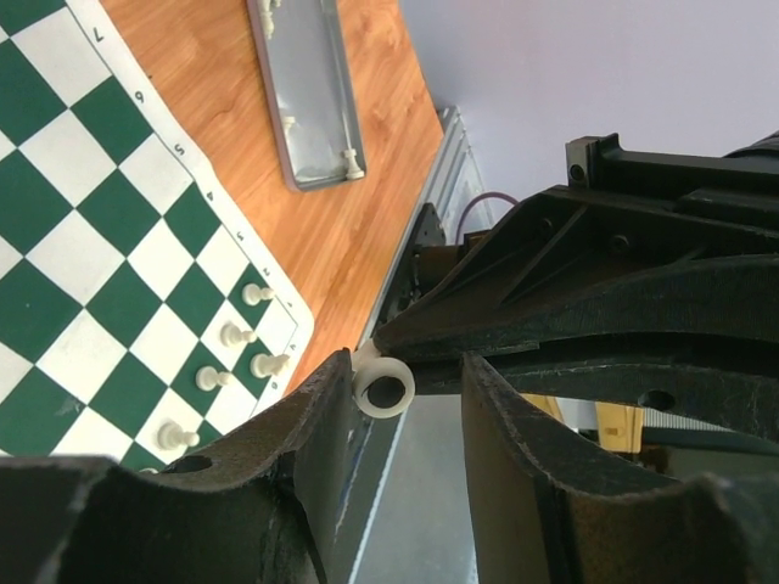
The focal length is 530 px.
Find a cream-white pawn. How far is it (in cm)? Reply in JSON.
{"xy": [267, 365], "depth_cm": 39.1}
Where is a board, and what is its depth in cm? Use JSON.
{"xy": [77, 254], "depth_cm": 27.5}
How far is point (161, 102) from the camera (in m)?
0.325
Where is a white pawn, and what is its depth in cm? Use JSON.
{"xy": [174, 437], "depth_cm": 32.4}
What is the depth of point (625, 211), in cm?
15.4
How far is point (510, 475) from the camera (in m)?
0.075
